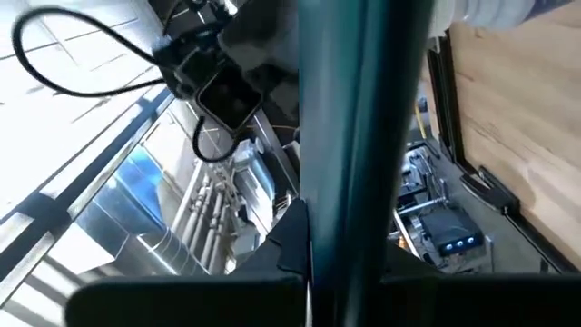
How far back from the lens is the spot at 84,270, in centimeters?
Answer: 174.7 centimeters or so.
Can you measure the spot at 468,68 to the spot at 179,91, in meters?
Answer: Straight line: 0.541 meters.
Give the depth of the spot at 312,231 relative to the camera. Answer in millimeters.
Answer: 77 millimeters from the camera.
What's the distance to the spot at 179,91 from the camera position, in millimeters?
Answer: 244 millimeters, roughly.
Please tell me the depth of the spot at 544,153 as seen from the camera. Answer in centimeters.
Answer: 43.2 centimeters, roughly.
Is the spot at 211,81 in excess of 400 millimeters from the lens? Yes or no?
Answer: No.
